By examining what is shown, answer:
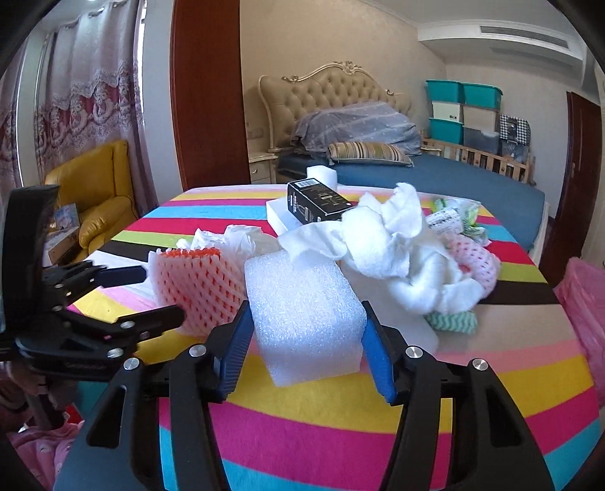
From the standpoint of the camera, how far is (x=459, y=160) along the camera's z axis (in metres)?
2.653

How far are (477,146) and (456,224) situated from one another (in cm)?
331.6

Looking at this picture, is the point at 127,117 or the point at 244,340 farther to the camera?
the point at 127,117

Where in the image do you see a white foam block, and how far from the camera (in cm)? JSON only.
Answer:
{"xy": [306, 314], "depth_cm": 10.5}

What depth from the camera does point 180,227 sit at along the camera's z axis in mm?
397

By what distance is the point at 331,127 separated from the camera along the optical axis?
166.2cm

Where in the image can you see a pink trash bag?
[582,314]

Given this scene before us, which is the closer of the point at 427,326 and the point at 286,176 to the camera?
the point at 427,326

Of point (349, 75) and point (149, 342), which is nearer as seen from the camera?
point (149, 342)

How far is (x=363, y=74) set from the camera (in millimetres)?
2042

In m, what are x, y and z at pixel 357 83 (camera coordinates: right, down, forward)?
(0.580, -1.827, 2.037)

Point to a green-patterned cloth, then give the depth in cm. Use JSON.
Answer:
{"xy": [454, 323], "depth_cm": 15.2}

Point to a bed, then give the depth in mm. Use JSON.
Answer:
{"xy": [435, 181], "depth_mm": 1069}

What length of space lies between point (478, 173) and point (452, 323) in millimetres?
1871

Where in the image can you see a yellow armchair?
(95, 189)

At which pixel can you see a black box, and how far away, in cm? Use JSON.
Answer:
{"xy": [318, 200], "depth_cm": 24.8}

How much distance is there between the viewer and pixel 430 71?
8.385 feet

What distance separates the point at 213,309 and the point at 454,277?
0.561 feet

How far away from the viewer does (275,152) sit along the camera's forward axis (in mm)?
1963

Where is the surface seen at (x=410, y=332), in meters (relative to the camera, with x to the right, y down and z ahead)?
(0.072, 0.056, 0.140)

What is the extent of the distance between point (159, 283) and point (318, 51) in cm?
262.6

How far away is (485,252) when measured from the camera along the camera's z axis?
0.174 metres

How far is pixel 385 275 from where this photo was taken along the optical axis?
0.116m
